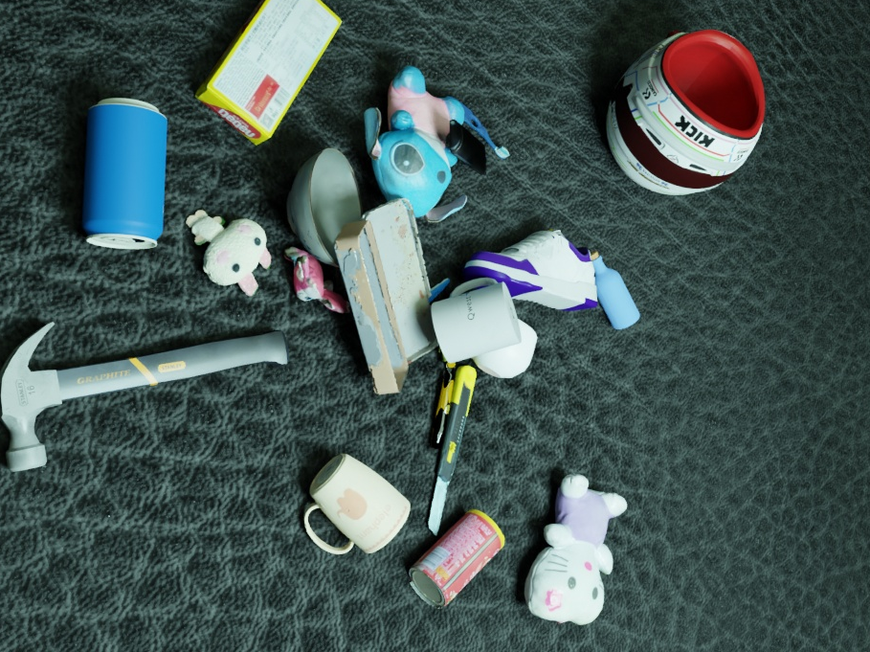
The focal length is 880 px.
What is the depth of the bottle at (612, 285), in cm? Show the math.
Edge pixels: (591, 252), (629, 327)
Actual size across the view ≈ 13.4 cm
Size in the image = √((629 − 591)² + (327 − 252)²) = 84 px
Depth = focal length × actual size ÷ size in the image = 880 × 13.4 ÷ 84 = 140.4 cm
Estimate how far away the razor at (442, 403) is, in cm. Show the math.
Edge pixels: (452, 362), (434, 446)
Actual size across the view ≈ 11.6 cm
Size in the image = √((452 − 434)² + (446 − 362)²) = 86 px
Depth = focal length × actual size ÷ size in the image = 880 × 11.6 ÷ 86 = 118.7 cm
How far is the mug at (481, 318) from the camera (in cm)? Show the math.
Edge pixels: (435, 335), (515, 310)
Actual size across the view ≈ 11.1 cm
Size in the image = √((515 − 435)² + (335 − 310)²) = 84 px
Depth = focal length × actual size ÷ size in the image = 880 × 11.1 ÷ 84 = 116.3 cm
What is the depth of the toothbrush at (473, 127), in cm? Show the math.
Edge pixels: (444, 99), (510, 154)
Actual size across the view ≈ 12.5 cm
Size in the image = √((510 − 444)² + (154 − 99)²) = 86 px
Depth = focal length × actual size ÷ size in the image = 880 × 12.5 ÷ 86 = 127.9 cm
